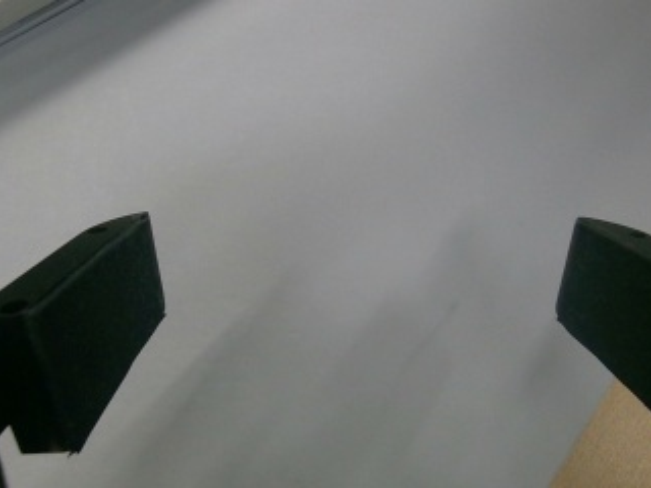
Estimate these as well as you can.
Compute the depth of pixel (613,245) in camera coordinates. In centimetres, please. about 7.9 centimetres
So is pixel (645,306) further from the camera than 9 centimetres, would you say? nope
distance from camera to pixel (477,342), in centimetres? about 12.4 centimetres
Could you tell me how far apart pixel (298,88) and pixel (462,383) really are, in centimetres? about 12.1 centimetres
